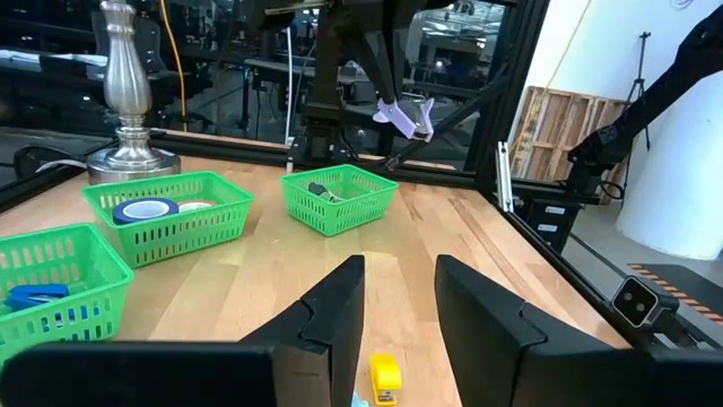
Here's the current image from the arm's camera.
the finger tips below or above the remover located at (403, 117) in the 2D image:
below
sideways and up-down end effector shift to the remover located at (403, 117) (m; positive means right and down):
[0.023, -0.021]
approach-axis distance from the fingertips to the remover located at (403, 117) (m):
0.228
